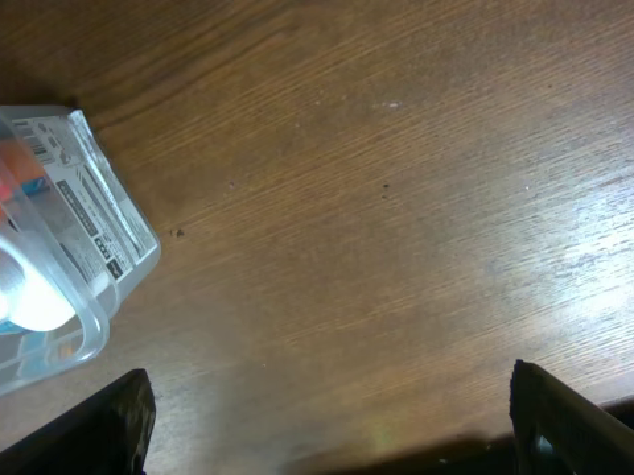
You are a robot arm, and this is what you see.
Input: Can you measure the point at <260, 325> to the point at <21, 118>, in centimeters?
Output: Measured point to point, the point at <260, 325> and the point at <21, 118> are 18.3 cm apart.
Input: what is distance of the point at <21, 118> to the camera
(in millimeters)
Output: In camera coordinates, the point at <21, 118> has a depth of 201 mm.
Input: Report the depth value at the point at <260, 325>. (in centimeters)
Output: In camera coordinates, the point at <260, 325> has a depth of 29.7 cm.
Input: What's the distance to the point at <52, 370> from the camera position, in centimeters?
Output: From the viewpoint of this photo, the point at <52, 370> is 20.5 cm away.
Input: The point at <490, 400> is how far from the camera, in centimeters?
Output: The point at <490, 400> lies at roughly 30.2 cm from the camera.
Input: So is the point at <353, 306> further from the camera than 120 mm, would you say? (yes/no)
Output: Yes
